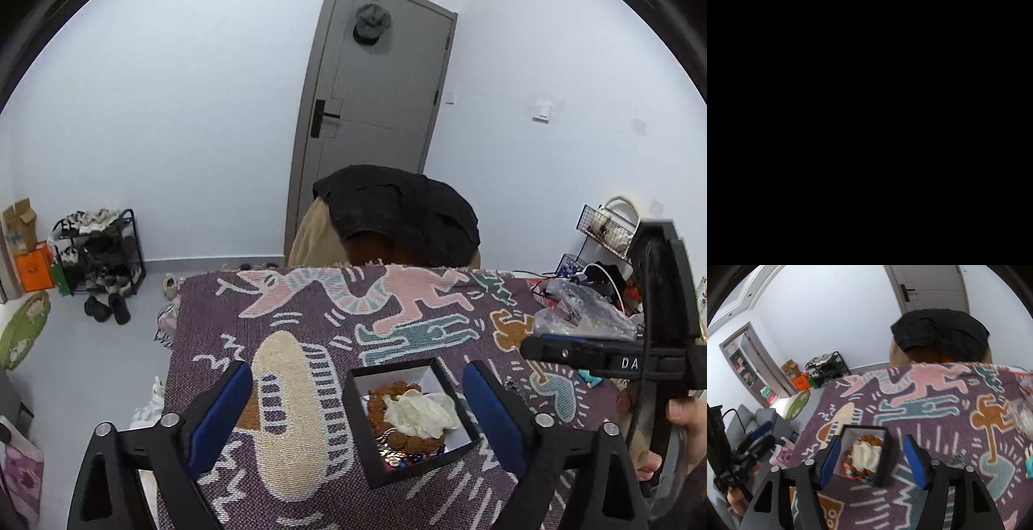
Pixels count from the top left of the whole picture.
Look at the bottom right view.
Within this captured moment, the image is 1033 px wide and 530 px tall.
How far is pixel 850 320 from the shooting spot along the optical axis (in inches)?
53.22

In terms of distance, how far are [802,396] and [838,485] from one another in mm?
2457

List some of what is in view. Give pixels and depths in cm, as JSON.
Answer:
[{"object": "box", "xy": [884, 454], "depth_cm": 22.5}, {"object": "shoe rack", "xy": [827, 369], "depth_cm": 181.3}]

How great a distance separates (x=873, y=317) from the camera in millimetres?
1282

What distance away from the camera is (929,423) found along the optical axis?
0.272m

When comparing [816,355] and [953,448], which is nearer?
[953,448]

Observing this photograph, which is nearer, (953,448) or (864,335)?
(953,448)

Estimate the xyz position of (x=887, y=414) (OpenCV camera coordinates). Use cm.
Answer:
(4.1, 2.6, 33.3)

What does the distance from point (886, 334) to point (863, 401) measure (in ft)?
4.603

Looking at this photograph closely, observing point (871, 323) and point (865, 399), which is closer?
point (865, 399)

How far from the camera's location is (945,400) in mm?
295

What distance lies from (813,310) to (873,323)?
891 mm

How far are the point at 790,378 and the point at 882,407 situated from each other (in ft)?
8.515

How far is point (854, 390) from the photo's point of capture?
1.490 feet

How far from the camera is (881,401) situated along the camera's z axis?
0.373 m

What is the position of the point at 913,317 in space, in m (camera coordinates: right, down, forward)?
(0.196, -0.412, 0.463)

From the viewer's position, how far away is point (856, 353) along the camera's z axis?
1.750 m

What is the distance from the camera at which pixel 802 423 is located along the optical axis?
1697 millimetres
